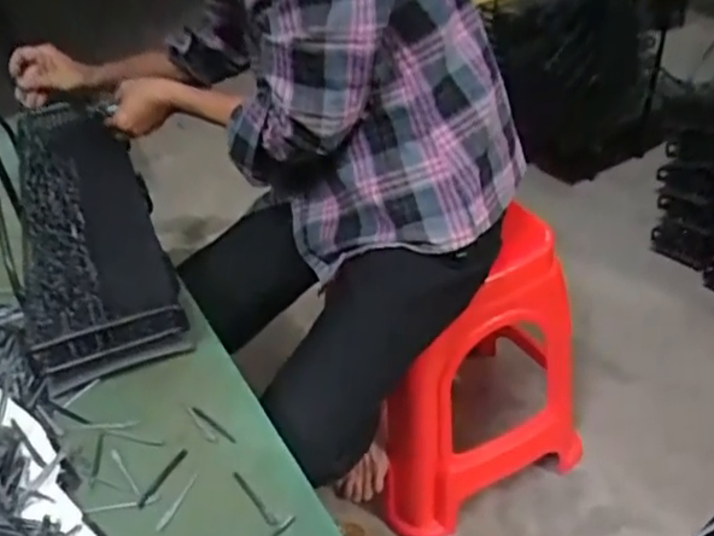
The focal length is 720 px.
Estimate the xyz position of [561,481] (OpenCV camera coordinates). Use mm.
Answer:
(379, 395, 1335)

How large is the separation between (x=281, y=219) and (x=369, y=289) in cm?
20.4

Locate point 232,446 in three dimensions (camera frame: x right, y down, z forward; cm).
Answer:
(-11.1, 15.8, 64.9)

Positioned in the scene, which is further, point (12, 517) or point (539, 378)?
point (539, 378)

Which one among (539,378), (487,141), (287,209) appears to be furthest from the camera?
(539,378)

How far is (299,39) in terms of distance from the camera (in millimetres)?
862

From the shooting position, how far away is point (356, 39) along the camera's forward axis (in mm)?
882

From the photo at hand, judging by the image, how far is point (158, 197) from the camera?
268.3 centimetres

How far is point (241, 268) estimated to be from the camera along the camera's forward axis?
119.3 centimetres

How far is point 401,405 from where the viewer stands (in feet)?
3.726

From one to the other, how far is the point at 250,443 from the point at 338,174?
1.476ft

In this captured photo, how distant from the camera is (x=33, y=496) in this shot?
61.4 centimetres

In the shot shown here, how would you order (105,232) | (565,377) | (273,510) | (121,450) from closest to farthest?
(273,510), (121,450), (105,232), (565,377)

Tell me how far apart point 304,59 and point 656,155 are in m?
2.026

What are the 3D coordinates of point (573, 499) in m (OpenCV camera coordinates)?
(0.397, 0.424, 1.320)

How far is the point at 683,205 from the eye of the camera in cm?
188.5

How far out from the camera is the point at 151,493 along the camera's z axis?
61.7 cm

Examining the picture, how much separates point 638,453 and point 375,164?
0.817 metres

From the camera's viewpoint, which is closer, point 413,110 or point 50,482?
point 50,482

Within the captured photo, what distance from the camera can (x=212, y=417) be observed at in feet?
2.266

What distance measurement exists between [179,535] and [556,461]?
0.903 metres

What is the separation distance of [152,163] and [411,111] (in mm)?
1824

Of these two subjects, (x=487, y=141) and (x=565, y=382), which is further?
(x=565, y=382)
